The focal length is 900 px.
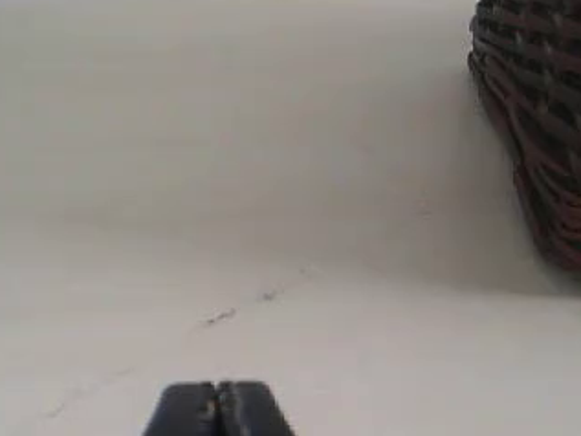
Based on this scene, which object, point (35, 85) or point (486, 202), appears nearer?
point (486, 202)

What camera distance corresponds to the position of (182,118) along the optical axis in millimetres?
512

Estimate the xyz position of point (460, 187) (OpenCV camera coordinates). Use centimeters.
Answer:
(8.3, -1.5, 45.3)

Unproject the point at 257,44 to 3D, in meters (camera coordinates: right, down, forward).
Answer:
(-0.022, -0.113, 0.589)

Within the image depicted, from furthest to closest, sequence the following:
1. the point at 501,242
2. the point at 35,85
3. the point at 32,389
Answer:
the point at 35,85
the point at 501,242
the point at 32,389

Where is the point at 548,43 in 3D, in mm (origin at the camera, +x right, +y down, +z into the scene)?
(114, -78, 416)

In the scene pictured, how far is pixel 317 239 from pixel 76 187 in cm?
13.0

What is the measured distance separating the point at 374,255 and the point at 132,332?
0.376 feet

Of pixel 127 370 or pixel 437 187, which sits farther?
pixel 437 187

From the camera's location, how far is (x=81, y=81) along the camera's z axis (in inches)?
21.69

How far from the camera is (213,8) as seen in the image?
64.1 centimetres

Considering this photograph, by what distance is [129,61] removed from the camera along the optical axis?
57.2cm

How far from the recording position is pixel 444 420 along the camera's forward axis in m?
0.33

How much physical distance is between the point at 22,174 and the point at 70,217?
5.1cm

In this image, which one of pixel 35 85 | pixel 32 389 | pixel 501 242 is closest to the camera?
pixel 32 389

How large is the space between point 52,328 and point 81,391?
0.04 m

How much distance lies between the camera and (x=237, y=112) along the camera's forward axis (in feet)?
1.70

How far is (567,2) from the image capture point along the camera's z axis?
385 mm

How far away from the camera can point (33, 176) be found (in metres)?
0.46

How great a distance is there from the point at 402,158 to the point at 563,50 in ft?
0.35

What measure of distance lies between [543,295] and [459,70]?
208 millimetres

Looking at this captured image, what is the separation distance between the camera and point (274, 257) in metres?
0.41

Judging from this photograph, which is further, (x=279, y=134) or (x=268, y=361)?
(x=279, y=134)
